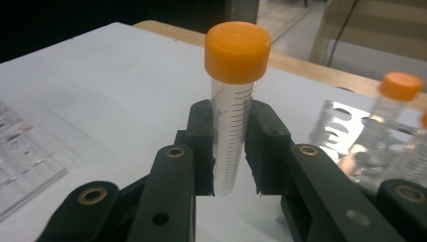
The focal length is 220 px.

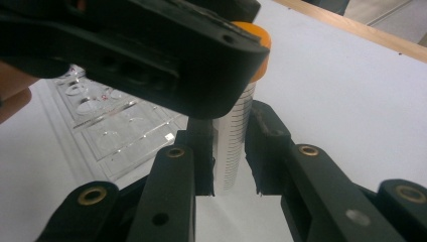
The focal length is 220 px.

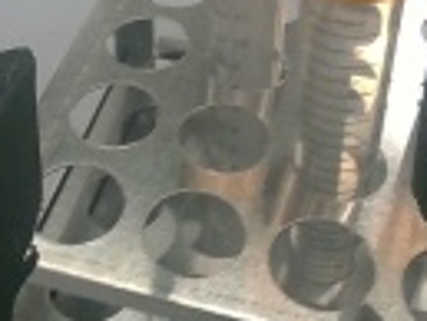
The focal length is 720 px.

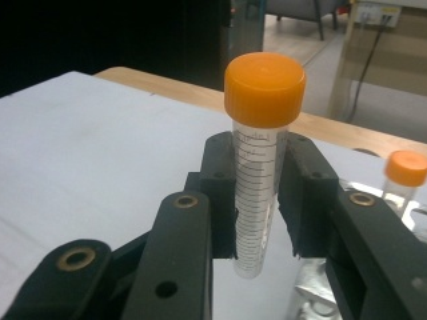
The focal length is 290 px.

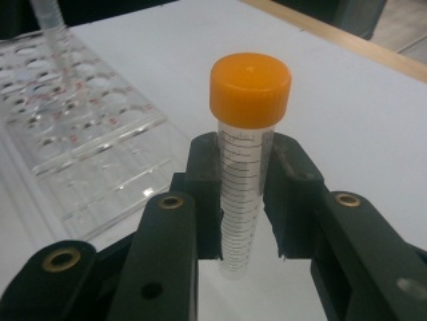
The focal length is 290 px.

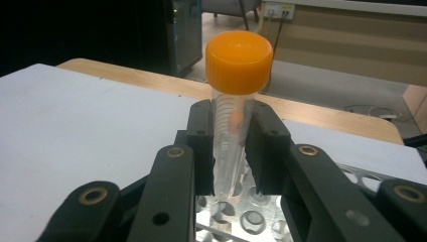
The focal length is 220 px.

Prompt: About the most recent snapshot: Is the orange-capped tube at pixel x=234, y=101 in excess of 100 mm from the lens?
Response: no

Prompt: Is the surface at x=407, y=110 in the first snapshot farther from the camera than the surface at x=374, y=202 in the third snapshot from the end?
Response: yes

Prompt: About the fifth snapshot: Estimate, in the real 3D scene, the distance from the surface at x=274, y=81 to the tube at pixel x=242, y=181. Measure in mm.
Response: around 34 mm

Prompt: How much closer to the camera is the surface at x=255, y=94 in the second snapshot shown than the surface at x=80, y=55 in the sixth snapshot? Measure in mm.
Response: 1031 mm

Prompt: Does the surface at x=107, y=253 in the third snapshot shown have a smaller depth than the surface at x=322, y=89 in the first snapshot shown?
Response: yes

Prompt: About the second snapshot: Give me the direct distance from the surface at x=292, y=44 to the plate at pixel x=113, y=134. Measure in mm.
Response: around 279 mm

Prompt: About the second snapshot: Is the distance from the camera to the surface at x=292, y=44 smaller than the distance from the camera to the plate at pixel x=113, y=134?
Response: no

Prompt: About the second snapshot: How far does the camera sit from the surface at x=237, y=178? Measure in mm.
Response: around 187 mm

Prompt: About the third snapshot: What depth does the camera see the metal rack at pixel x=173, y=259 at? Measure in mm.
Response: around 129 mm

